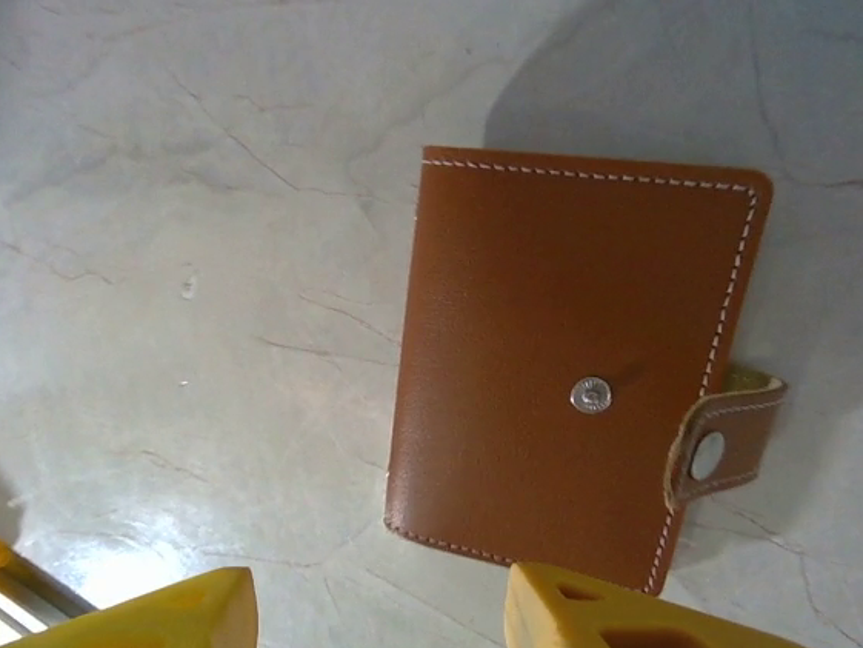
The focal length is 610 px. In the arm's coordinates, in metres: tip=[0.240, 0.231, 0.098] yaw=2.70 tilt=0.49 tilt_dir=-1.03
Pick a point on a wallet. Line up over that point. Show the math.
Wallet: at (573, 399)
Going straight down, the gripper lands at: (488, 459)
Gap right in the picture ≈ 0.021 m
Gap up in the picture ≈ 0.017 m
Picture right, in the arm's axes = (cos(yaw), sin(yaw)) = (cos(2.70), sin(2.70)) = (-0.904, 0.427)
Picture up, in the arm's axes = (-sin(yaw), cos(yaw)) = (-0.427, -0.904)
Move = gap right * picture right + gap up * picture up = 0.021 * (-0.904, 0.427) + 0.017 * (-0.427, -0.904) = (-0.026, -0.006) m
New position = tip + move = (0.240, 0.231) + (-0.026, -0.006) = (0.214, 0.225) m
Distance to move = sqrt((-0.026)^2 + (-0.006)^2) = 0.027 m
Lined up before the move (within 0.02 m)? 0.027 >= 0.02, so no
